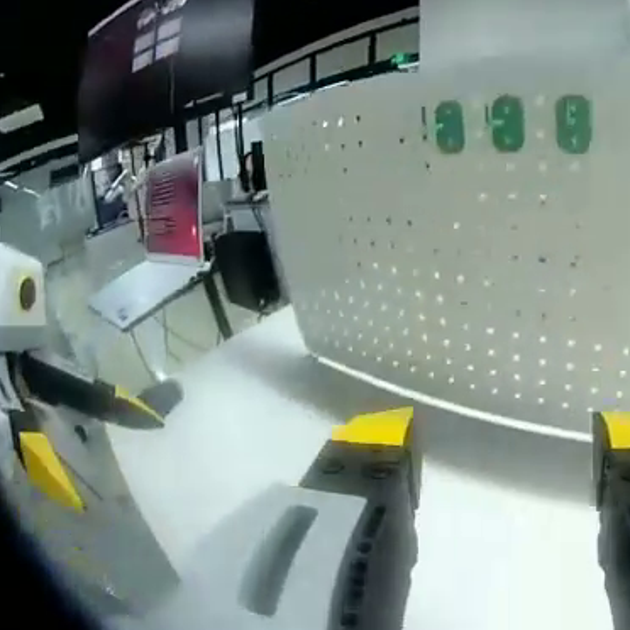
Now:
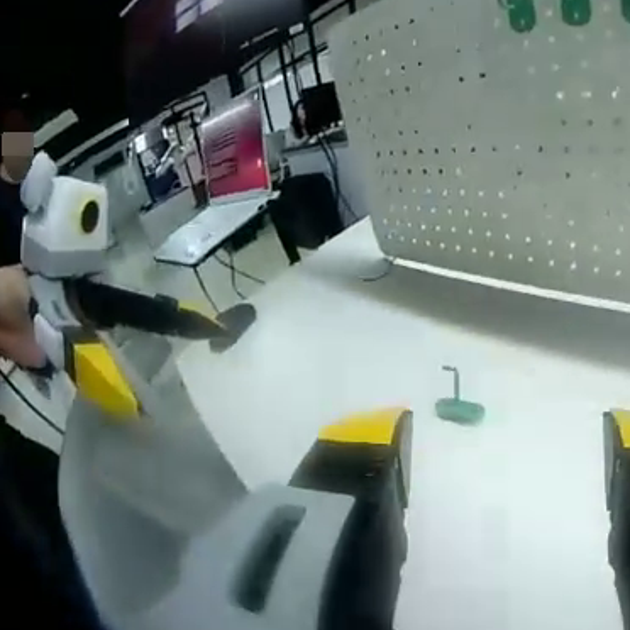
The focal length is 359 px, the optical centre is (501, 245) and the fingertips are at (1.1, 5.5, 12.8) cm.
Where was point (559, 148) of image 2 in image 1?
[484, 276]
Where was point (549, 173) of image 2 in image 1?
[473, 298]
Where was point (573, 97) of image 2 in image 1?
[500, 228]
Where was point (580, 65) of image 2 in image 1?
[508, 196]
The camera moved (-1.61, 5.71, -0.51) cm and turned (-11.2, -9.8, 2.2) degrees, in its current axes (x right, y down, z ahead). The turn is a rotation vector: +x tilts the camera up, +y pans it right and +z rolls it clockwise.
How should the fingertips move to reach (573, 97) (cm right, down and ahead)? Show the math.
Match in image 1: (500, 228)
Lens distortion: too large to triangulate
Depth ~ 29.4 cm
Right of the camera ~ 6.3 cm
Down from the camera ~ -13.1 cm
From the fingertips = (right, down, depth) - fingertips = (6.3, -13.1, 29.4) - (1.1, 5.5, 12.8) = (5.2, -18.6, 16.6) cm
Between the fingers? no
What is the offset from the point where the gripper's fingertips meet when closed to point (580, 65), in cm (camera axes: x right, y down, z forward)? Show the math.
Match in image 1: (508, 196)
Lens distortion: too large to triangulate
Depth ~ 27.5 cm
Right of the camera ~ 6.7 cm
Down from the camera ~ -15.4 cm
From the fingertips = (right, down, depth) - fingertips = (6.7, -15.4, 27.5) - (1.1, 5.5, 12.8) = (5.6, -20.9, 14.7) cm
Between the fingers? no
